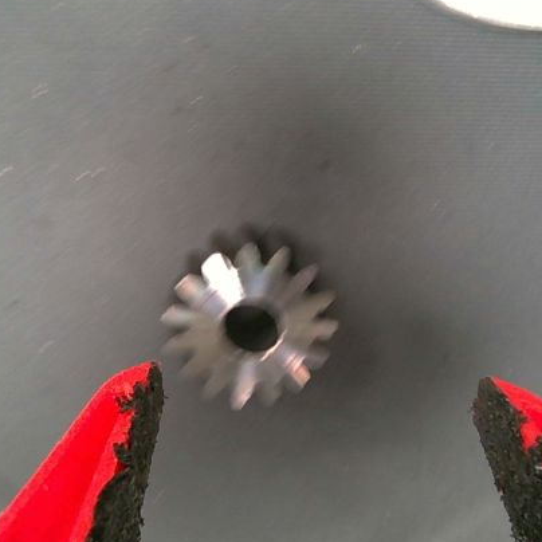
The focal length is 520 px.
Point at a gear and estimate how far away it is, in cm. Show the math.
Position in the image: (252, 329)
Edges: (192, 375), (317, 269)
Span in the image = √((317 - 192)² + (375 - 269)²) = 164 px
Real span ≈ 4.0 cm
Depth = focal length × real span / span in the image = 520 × 4.0 / 164 = 12.7 cm
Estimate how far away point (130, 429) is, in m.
0.078
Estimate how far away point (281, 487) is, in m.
0.169
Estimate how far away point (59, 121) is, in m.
0.129
